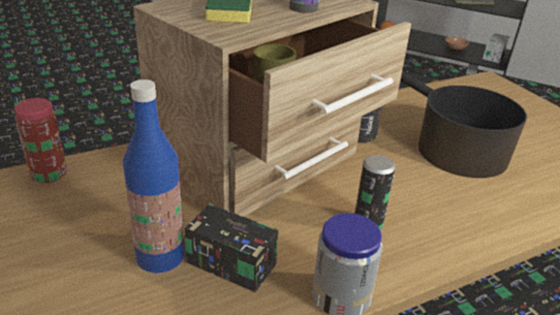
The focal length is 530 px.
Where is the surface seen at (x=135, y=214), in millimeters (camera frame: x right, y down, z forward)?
(-208, 82, 756)

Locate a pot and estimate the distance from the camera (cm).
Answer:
(464, 141), 103.5 cm

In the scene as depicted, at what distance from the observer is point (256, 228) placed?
2.619ft

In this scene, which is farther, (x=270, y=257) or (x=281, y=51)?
(x=281, y=51)

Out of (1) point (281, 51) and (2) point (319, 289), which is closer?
(2) point (319, 289)

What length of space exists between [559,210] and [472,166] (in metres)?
0.177

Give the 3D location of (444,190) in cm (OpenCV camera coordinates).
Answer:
(32.3, 6.5, 103.3)

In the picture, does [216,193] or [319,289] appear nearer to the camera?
[319,289]

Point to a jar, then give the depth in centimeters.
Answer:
(41,140), 93.1 centimeters

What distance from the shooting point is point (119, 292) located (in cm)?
77.6

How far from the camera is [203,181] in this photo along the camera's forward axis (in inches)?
35.57

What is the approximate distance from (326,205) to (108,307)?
1.371 feet

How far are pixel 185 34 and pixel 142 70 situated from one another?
16.8cm

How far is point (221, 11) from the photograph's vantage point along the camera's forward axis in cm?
81.4

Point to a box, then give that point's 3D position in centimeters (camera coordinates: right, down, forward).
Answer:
(232, 246), at (-7.0, 12.9, 76.2)

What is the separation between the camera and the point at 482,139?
1020 millimetres

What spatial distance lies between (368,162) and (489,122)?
47.2 centimetres

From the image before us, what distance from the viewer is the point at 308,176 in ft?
3.327

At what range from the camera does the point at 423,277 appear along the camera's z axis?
833mm

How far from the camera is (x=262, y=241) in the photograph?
2.539 feet

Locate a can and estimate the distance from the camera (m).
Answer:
(375, 188), 0.857 m
